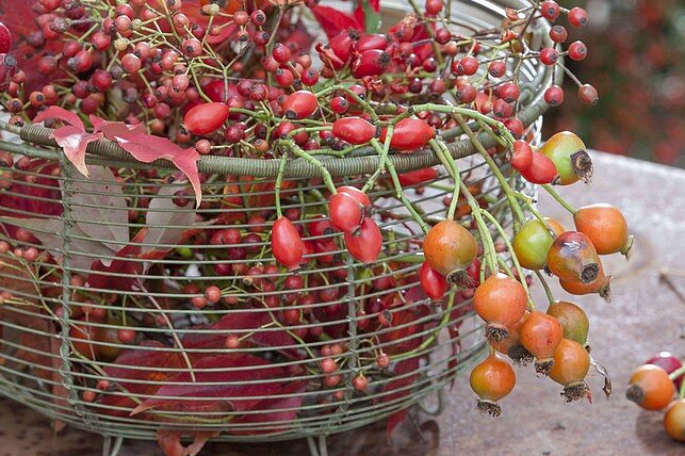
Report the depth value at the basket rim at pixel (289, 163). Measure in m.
0.795 meters.
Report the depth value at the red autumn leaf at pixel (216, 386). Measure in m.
0.843 meters.
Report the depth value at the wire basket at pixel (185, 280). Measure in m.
0.855 meters.
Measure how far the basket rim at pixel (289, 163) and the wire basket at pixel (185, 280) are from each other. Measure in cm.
9.2 centimeters.
